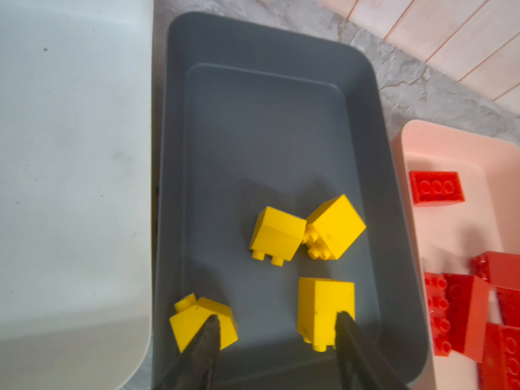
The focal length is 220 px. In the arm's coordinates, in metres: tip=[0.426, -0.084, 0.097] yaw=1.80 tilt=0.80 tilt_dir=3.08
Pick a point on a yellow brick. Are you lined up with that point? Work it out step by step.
Yellow brick: pixel (326, 295)
Going straight down, the gripper lands at: (245, 303)
Error right in the picture ≈ 0.052 m
Error up in the picture ≈ 0.006 m
Picture right, in the arm's axes = (cos(yaw), sin(yaw)) = (cos(1.80), sin(1.80)) = (-0.227, 0.974)
Picture up, in the arm's axes = (-sin(yaw), cos(yaw)) = (-0.974, -0.227)
Move = error right × picture right + error up × picture up = 0.052 × (-0.227, 0.974) + 0.006 × (-0.974, -0.227) = (-0.018, 0.049) m
New position = tip + move = (0.426, -0.084) + (-0.018, 0.049) = (0.408, -0.035) m
Distance to move = √((-0.018)² + 0.049²) = 0.052 m
Lined up (within 0.02 m)? 0.052 ≥ 0.02, so no
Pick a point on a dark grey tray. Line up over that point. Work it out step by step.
Dark grey tray: pixel (274, 130)
Going straight down, the gripper lands at: (245, 303)
Error right in the picture ≈ 0.022 m
Error up in the picture ≈ 0.145 m
Picture right, in the arm's axes = (cos(yaw), sin(yaw)) = (cos(1.80), sin(1.80)) = (-0.227, 0.974)
Picture up, in the arm's axes = (-sin(yaw), cos(yaw)) = (-0.974, -0.227)
Move = error right × picture right + error up × picture up = 0.022 × (-0.227, 0.974) + 0.145 × (-0.974, -0.227) = (-0.146, -0.011) m
New position = tip + move = (0.426, -0.084) + (-0.146, -0.011) = (0.280, -0.095) m
Distance to move = √((-0.146)² + (-0.011)²) = 0.146 m
Lined up before the move (within 0.02 m)? 0.146 ≥ 0.02, so no
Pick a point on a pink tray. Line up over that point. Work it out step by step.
Pink tray: pixel (499, 220)
Going straight down, the gripper lands at: (245, 303)
Error right in the picture ≈ 0.312 m
Error up in the picture ≈ 0.077 m
Picture right, in the arm's axes = (cos(yaw), sin(yaw)) = (cos(1.80), sin(1.80)) = (-0.227, 0.974)
Picture up, in the arm's axes = (-sin(yaw), cos(yaw)) = (-0.974, -0.227)
Move = error right × picture right + error up × picture up = 0.312 × (-0.227, 0.974) + 0.077 × (-0.974, -0.227) = (-0.146, 0.286) m
New position = tip + move = (0.426, -0.084) + (-0.146, 0.286) = (0.280, 0.202) m
Distance to move = √((-0.146)² + 0.286²) = 0.321 m
Lined up before the move (within 0.02 m)? 0.321 ≥ 0.02, so no
